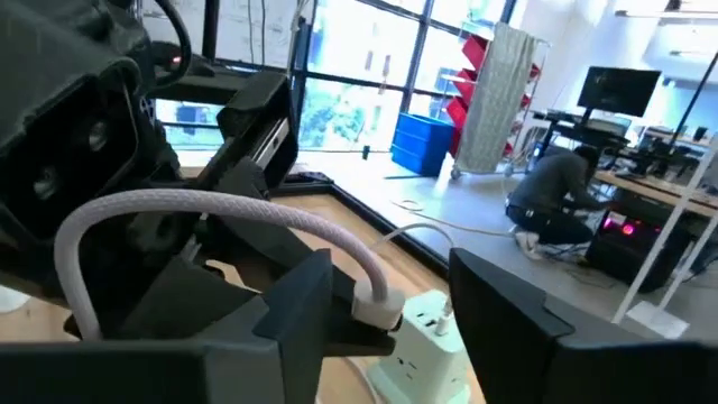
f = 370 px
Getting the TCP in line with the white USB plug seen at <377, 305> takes 0.5 centimetres left and 1.2 centimetres down.
